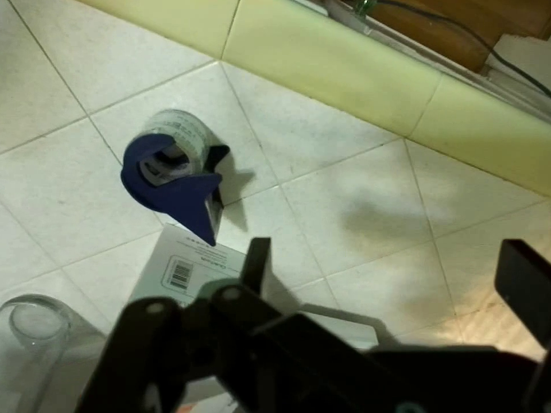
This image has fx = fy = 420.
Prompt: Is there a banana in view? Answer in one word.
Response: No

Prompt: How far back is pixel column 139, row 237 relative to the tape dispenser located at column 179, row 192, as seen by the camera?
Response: About 85 millimetres further away.

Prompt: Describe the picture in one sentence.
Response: A black gripper is above a white tiled surface with a tape dispenser, a box with a barcode and a clear container, next to a pale yellow tiled edge.

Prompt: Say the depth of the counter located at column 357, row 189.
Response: Somewhere near 355 millimetres.

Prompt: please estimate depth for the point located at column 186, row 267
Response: Looks like 339 millimetres.

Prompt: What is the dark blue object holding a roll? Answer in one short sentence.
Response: It is a tape dispenser.

